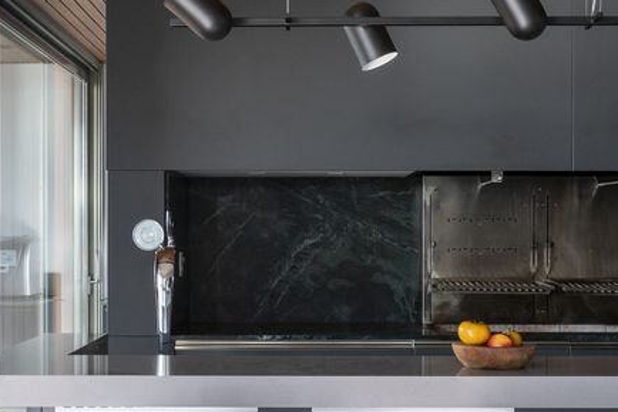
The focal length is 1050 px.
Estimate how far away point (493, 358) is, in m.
2.578
